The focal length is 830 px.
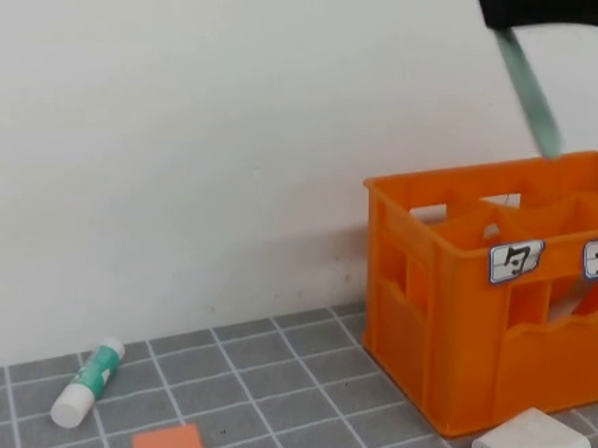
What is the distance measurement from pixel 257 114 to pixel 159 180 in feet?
0.275

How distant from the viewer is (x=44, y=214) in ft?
1.903

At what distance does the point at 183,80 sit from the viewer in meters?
0.577

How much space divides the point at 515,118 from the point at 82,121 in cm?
34.1

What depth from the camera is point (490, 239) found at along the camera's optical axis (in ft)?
1.838

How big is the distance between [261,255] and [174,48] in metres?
0.171

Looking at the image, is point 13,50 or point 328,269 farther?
point 328,269

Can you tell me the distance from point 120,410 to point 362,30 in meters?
0.316

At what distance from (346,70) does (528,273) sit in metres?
0.220

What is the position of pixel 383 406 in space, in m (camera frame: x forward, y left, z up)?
(0.554, -0.057, -0.124)

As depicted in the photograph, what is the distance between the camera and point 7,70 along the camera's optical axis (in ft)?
1.766

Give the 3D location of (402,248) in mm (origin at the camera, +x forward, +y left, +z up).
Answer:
(548, -69, -16)

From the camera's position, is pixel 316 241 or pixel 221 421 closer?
pixel 221 421

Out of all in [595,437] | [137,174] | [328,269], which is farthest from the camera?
[328,269]

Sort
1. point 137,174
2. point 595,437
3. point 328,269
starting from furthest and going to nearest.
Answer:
point 328,269 > point 137,174 > point 595,437

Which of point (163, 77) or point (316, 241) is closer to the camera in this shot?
point (163, 77)

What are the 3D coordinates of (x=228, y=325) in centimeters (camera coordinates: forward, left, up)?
(65.6, 5.6, -8.1)

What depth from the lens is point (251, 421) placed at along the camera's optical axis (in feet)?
1.771

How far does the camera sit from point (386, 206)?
0.568 meters

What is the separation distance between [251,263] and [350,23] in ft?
0.638

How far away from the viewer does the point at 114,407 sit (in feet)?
1.826

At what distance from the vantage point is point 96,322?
62.2cm

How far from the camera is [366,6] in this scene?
60.3 cm
